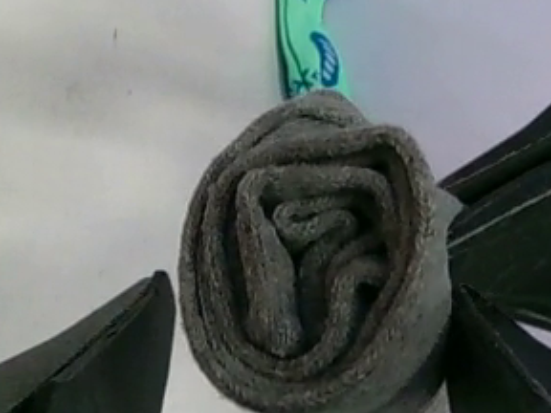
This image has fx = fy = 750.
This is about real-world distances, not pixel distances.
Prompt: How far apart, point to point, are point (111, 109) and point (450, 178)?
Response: Approximately 26.9 cm

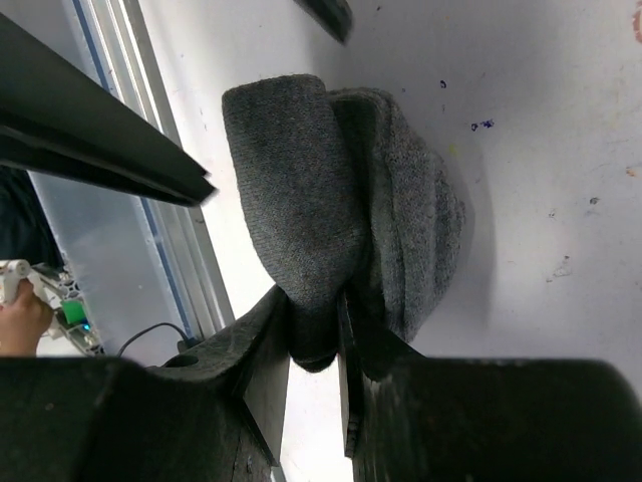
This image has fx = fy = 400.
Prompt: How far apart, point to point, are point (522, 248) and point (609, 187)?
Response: Approximately 2.6 cm

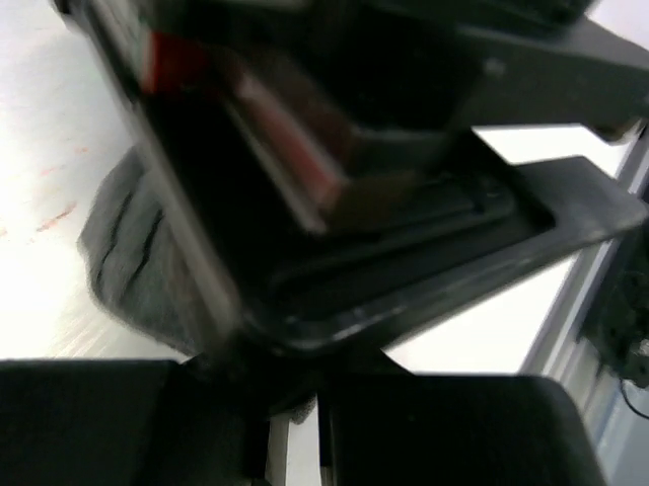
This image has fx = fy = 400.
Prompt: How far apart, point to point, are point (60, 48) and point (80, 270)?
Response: Approximately 7.7 cm

